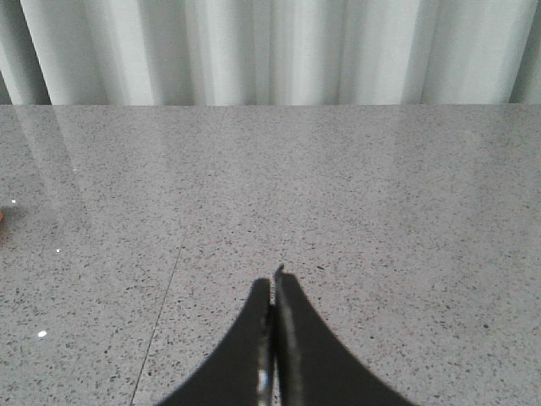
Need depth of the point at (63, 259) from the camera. Roughly 366 mm.
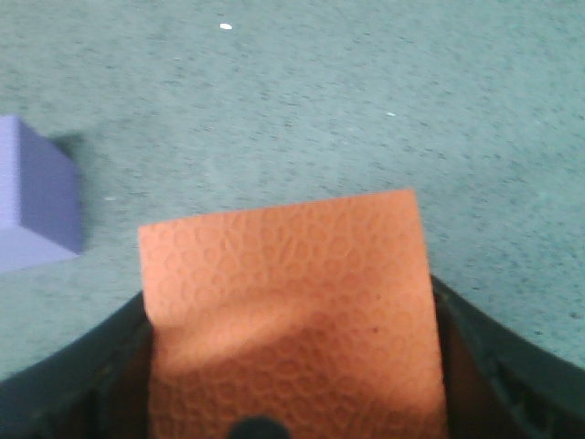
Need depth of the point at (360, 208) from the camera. Roughly 96 mm.
